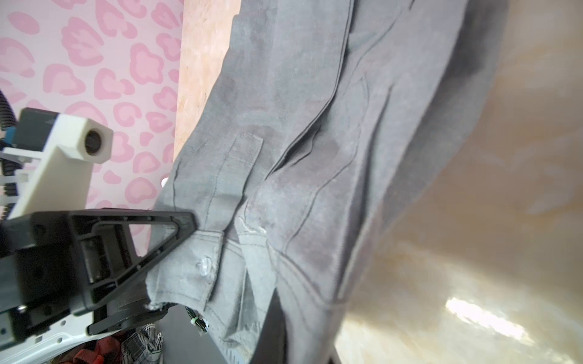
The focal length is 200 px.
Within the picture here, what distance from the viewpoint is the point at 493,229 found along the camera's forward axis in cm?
12.3

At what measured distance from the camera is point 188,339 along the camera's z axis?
0.44 m

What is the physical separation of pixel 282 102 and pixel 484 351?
22.5 cm

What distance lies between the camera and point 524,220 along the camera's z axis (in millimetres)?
115

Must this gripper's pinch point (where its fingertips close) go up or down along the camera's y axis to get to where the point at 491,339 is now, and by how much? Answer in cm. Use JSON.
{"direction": "down", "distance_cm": 3.8}

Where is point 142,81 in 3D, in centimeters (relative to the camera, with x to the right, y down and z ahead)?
(-38.2, -24.9, 53.1)

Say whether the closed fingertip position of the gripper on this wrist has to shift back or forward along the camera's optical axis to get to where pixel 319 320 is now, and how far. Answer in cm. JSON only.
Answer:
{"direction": "back", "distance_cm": 3.0}

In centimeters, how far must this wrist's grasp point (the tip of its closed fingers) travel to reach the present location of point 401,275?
10.9

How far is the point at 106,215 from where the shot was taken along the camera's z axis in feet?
0.49

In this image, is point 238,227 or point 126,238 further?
point 126,238

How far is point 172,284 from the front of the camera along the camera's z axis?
166 millimetres

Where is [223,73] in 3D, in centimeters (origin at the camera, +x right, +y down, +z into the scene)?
(-8.1, -12.7, 25.2)

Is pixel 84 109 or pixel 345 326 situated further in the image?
pixel 84 109

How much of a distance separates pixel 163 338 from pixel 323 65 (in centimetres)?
73.6

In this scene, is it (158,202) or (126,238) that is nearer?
(126,238)

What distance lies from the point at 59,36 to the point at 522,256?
756 millimetres

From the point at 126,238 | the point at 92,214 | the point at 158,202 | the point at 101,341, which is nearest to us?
the point at 92,214

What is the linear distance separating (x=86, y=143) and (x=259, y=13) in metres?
0.21

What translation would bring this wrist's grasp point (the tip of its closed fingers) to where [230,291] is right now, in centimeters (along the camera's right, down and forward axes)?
(-4.1, 2.1, 5.1)

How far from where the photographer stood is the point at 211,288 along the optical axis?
15.2 cm

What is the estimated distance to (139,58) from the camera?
0.52m

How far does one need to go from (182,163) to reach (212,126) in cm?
5.1

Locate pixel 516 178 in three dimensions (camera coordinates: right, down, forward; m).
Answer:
(0.130, -0.003, 0.117)

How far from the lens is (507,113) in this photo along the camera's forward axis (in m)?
0.12

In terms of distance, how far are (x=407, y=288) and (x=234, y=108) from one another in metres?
0.23

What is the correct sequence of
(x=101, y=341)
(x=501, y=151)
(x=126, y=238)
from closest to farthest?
(x=501, y=151), (x=126, y=238), (x=101, y=341)

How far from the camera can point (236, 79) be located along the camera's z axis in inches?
9.52
